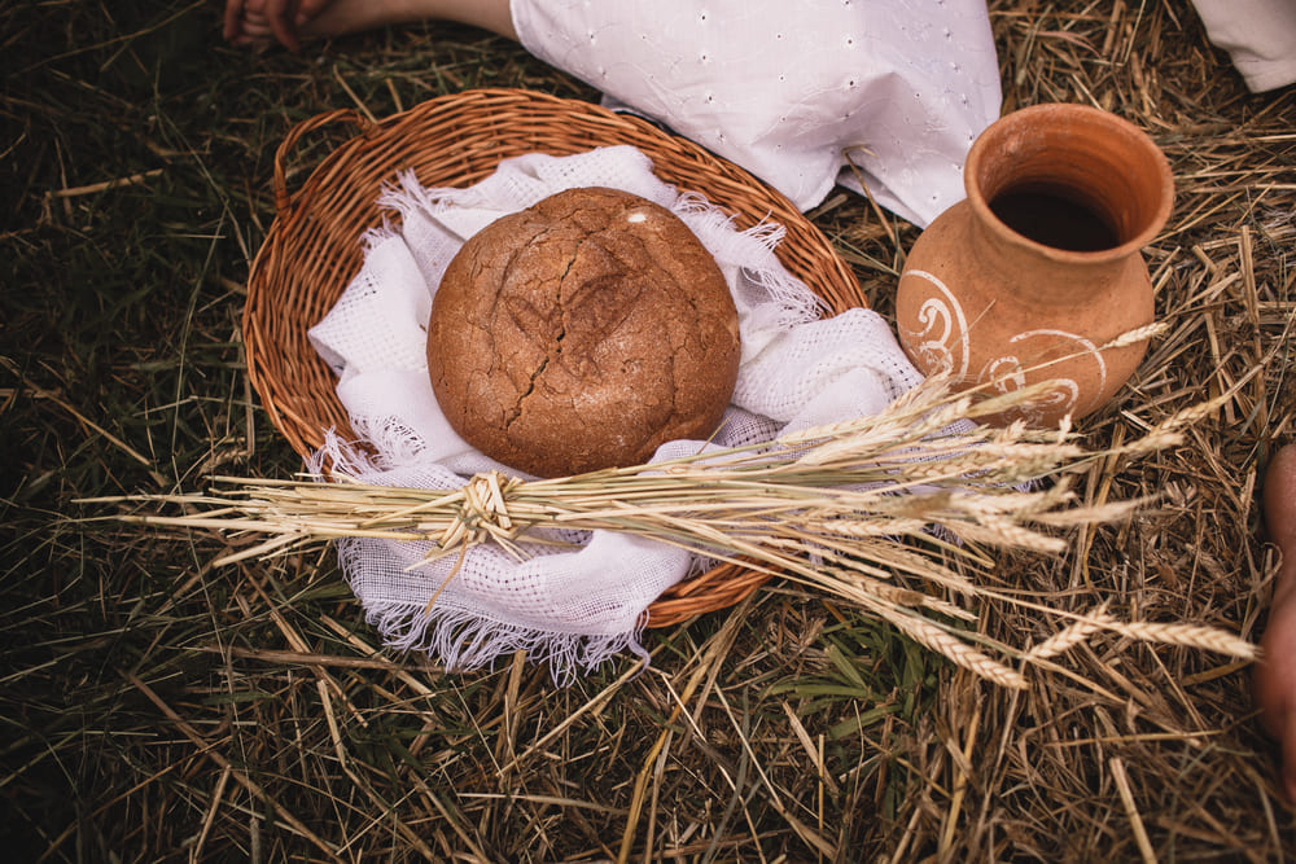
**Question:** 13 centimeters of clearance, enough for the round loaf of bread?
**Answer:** No

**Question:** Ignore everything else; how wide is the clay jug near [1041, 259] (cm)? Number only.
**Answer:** 17.6

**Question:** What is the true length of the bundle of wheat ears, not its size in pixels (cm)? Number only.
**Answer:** 60.8

